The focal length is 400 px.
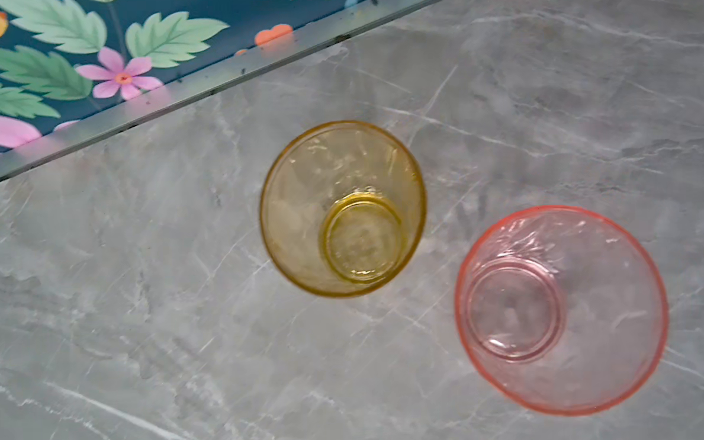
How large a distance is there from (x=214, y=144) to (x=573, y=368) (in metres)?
0.293

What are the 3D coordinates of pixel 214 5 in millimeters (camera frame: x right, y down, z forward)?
(-103, -149, 307)

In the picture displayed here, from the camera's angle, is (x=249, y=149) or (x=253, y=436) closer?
(x=253, y=436)

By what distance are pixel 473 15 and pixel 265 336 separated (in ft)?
0.866

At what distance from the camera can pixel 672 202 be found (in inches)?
10.23

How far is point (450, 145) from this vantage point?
0.290 m

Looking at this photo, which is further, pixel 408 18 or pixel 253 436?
pixel 408 18

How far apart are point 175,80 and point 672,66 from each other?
0.373m

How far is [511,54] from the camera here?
29.7 cm

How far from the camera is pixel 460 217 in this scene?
0.278 meters

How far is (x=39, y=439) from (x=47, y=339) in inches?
2.85

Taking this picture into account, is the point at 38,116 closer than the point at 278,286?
No

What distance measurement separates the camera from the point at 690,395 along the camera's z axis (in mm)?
235

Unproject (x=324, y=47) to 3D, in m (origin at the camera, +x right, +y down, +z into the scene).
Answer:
(-0.024, -0.134, 0.346)

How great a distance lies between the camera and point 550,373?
246mm

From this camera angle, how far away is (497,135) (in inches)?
11.25

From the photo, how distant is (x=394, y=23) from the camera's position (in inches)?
12.44
